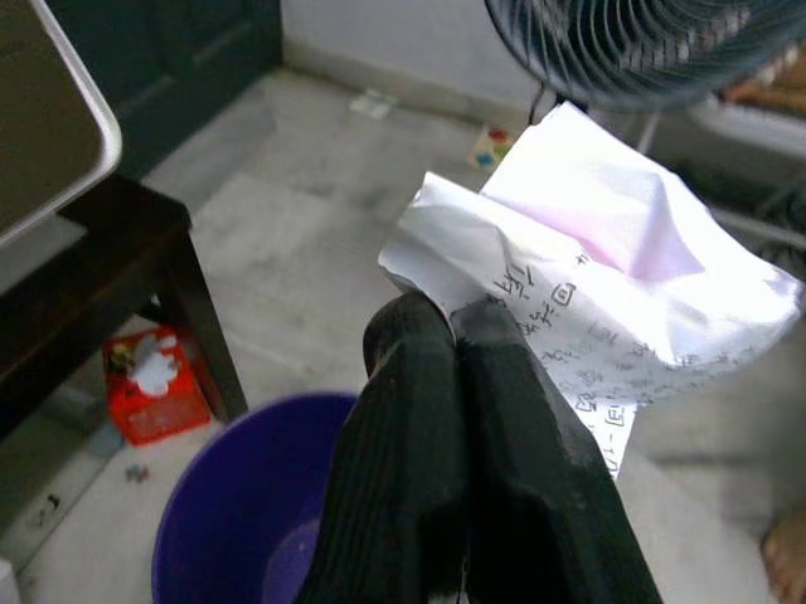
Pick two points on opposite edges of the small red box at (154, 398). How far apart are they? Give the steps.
True size ≈ 15.5 cm
Edge pixels: (132, 335), (167, 435)
Size in the image = √((167 - 132)² + (435 - 335)²) = 106 px
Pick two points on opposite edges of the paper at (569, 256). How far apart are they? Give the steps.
True size ≈ 5.7 cm
Edge pixels: (486, 183), (708, 380)
Size in the image = √((708 - 486)² + (380 - 183)²) = 297 px
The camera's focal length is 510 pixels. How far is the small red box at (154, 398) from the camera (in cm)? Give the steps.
Distance = focal length × true size / size in the image = 510 × 15.5 / 106 = 74.6 cm
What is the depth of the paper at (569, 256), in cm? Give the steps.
Distance = focal length × true size / size in the image = 510 × 5.7 / 297 = 9.8 cm
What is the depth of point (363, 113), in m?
1.289
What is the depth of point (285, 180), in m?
1.115
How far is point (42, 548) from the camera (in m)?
0.672
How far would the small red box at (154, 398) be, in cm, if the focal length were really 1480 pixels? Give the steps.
Distance = focal length × true size / size in the image = 1480 × 15.5 / 106 = 216.4 cm
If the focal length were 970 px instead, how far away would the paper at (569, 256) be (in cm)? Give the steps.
Distance = focal length × true size / size in the image = 970 × 5.7 / 297 = 18.6 cm
